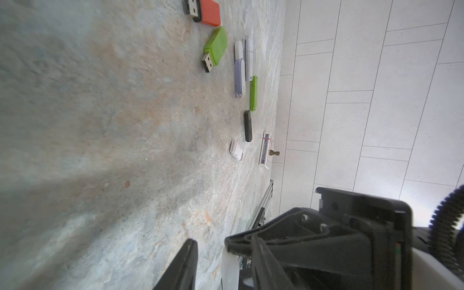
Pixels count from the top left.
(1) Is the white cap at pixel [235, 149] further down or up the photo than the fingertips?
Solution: up
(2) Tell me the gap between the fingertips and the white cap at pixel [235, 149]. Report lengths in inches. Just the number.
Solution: 6.0
